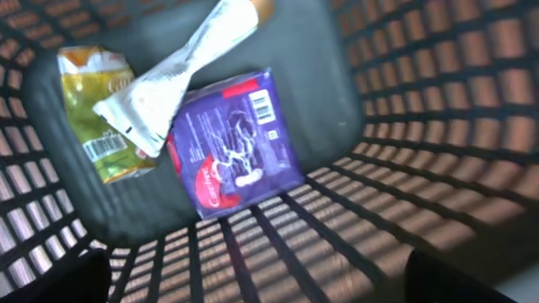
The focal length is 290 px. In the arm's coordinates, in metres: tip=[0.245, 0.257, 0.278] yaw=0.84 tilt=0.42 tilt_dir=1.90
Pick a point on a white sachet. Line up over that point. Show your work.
White sachet: at (138, 111)
Going straight down, the gripper lands at: (207, 178)
Gap right in the image ≈ -0.066 m
Gap up in the image ≈ 0.065 m
Image right, in the arm's axes = (cos(yaw), sin(yaw)) = (cos(0.84), sin(0.84)) = (0.667, 0.745)
Image up, in the arm's axes = (-sin(yaw), cos(yaw)) = (-0.745, 0.667)
Move = gap right · image right + gap up · image up = -0.066 · (0.667, 0.745) + 0.065 · (-0.745, 0.667) = (-0.092, -0.006) m
Target = tip + move = (0.245, 0.257) + (-0.092, -0.006) = (0.153, 0.251) m
Distance to move = √((-0.092)² + (-0.006)²) = 0.092 m
Already lined up (within 0.02 m)? 0.092 ≥ 0.02, so no
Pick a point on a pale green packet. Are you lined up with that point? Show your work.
Pale green packet: at (96, 73)
Going straight down, the gripper lands at: (207, 178)
Gap right in the image ≈ -0.100 m
Gap up in the image ≈ 0.097 m
Image right, in the arm's axes = (cos(yaw), sin(yaw)) = (cos(0.84), sin(0.84)) = (0.667, 0.745)
Image up, in the arm's axes = (-sin(yaw), cos(yaw)) = (-0.745, 0.667)
Move = gap right · image right + gap up · image up = -0.100 · (0.667, 0.745) + 0.097 · (-0.745, 0.667) = (-0.139, -0.010) m
Target = tip + move = (0.245, 0.257) + (-0.139, -0.010) = (0.106, 0.247) m
Distance to move = √((-0.139)² + (-0.010)²) = 0.139 m
Lined up (within 0.02 m)? 0.139 ≥ 0.02, so no
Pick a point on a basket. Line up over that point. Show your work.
Basket: at (406, 75)
Going straight down, the gripper lands at: (207, 178)
Gap right in the image ≈ 0.190 m
Gap up in the image ≈ 0.104 m
Image right, in the arm's axes = (cos(yaw), sin(yaw)) = (cos(0.84), sin(0.84)) = (0.667, 0.745)
Image up, in the arm's axes = (-sin(yaw), cos(yaw)) = (-0.745, 0.667)
Move = gap right · image right + gap up · image up = 0.190 · (0.667, 0.745) + 0.104 · (-0.745, 0.667) = (0.049, 0.211) m
Target = tip + move = (0.245, 0.257) + (0.049, 0.211) = (0.294, 0.468) m
Distance to move = √(0.049² + 0.211²) = 0.217 m
Already lined up (within 0.02 m)? 0.217 ≥ 0.02, so no
